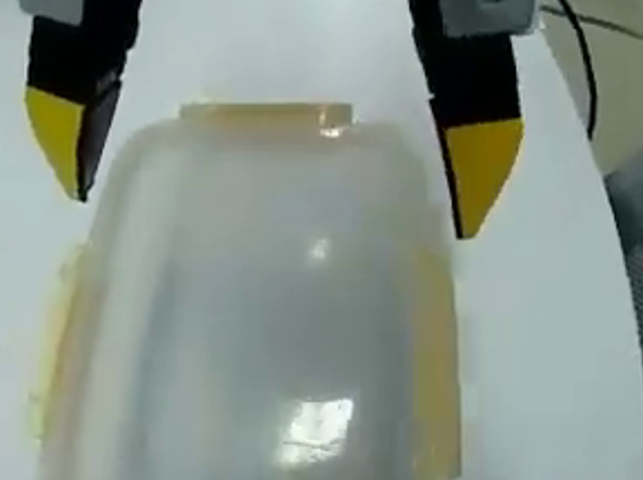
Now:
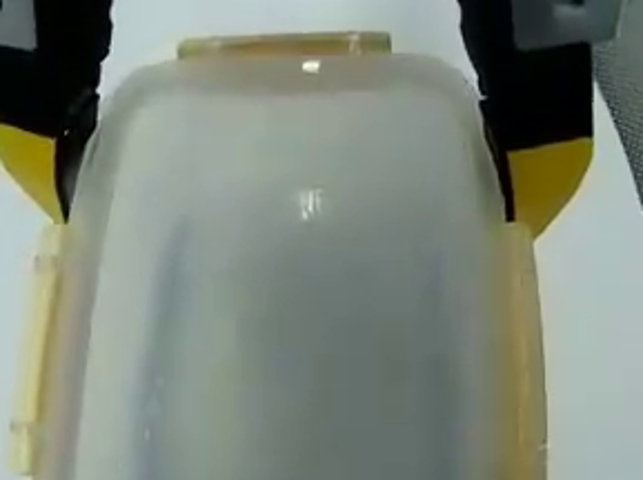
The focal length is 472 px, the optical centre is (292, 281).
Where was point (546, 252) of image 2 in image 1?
out of view
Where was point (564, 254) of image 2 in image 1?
out of view
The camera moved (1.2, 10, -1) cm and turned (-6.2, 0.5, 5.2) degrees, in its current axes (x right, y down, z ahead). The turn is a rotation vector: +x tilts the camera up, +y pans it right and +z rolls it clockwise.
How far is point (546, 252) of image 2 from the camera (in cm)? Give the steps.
In image 1: out of view, so can't triangulate
Depth by eye ≈ 17.2 cm
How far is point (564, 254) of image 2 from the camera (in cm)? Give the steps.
In image 1: out of view, so can't triangulate
Depth by eye ≈ 17.1 cm
